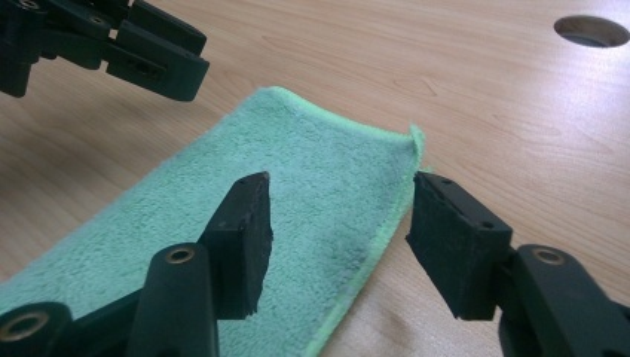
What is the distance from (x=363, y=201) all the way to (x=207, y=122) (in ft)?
0.392

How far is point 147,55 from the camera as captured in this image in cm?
14.8

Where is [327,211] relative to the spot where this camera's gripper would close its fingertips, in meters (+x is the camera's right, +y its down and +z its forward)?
(-0.002, 0.010, 0.046)

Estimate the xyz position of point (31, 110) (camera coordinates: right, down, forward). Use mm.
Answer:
(-209, -50, 237)

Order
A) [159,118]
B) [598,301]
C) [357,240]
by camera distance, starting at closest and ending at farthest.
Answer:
[598,301]
[357,240]
[159,118]

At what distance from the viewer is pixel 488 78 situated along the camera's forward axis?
22.3cm

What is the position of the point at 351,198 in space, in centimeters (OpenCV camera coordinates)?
(1.8, 1.0, 16.2)

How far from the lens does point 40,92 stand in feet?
0.824

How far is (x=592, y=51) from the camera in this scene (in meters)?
0.234

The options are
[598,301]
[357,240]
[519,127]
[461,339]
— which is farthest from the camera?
[519,127]

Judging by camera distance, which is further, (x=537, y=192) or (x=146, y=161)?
(x=146, y=161)

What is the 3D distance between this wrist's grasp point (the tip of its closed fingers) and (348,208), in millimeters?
47

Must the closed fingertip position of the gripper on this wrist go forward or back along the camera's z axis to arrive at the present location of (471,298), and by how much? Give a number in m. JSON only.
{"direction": "back", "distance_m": 0.043}

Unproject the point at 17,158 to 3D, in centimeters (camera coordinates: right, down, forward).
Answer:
(-19.2, -1.3, 20.7)

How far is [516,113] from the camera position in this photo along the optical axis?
0.200 metres

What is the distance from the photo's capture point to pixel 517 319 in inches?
2.42

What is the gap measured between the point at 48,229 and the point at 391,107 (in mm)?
209

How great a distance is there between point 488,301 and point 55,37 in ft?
0.580

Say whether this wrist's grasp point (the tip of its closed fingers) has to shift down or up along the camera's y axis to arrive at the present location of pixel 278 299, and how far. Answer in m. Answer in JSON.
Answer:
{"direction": "down", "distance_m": 0.042}

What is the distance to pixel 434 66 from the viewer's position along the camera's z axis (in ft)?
0.774

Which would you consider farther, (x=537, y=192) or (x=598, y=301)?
(x=537, y=192)

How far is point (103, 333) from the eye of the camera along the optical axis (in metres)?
0.056

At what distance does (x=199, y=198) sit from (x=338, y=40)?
177mm

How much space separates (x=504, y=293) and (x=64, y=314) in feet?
0.264

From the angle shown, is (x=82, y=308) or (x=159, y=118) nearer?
(x=82, y=308)

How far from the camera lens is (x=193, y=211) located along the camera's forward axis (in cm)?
16.4

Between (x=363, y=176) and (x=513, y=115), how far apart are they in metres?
0.109
